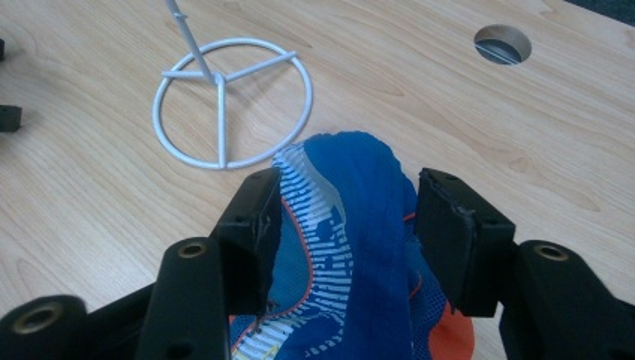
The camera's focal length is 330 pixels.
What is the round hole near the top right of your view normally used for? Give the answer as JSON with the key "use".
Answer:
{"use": "passing cables through"}
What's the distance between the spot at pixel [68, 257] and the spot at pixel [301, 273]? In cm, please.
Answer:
17.7
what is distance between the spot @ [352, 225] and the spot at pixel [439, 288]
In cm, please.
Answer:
5.8
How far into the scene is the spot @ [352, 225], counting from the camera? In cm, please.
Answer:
15.3
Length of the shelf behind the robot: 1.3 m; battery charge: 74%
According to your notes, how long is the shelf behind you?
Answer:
1.3 m
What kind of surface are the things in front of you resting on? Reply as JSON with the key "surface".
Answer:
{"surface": "light wood-grain tabletop"}
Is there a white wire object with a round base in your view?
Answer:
Yes, a white wire object with a round base is in view.
